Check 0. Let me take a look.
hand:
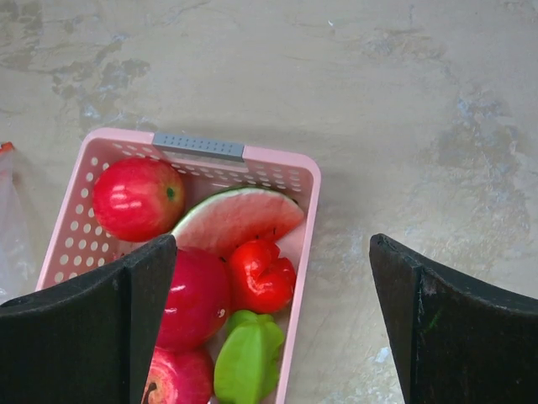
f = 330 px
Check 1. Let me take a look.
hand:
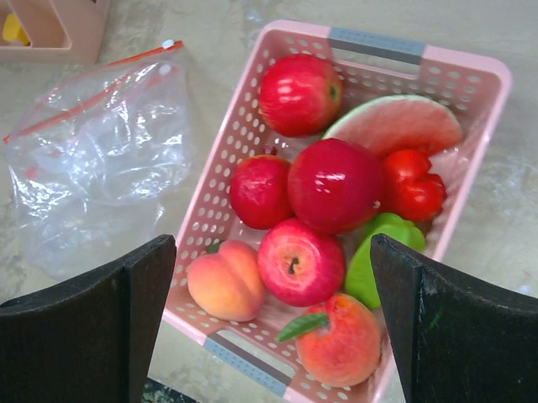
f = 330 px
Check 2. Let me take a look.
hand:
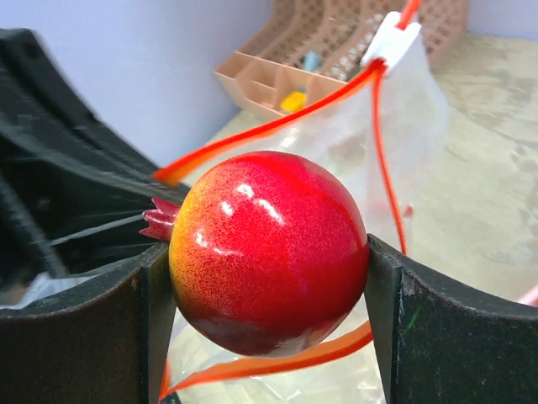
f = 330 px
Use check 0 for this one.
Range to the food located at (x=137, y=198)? 27.2 cm
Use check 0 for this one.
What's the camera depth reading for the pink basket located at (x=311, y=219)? 24.5 cm
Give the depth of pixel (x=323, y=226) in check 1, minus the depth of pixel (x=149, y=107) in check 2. -36.7 cm
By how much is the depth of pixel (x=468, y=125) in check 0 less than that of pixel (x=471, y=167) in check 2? 8.2 cm
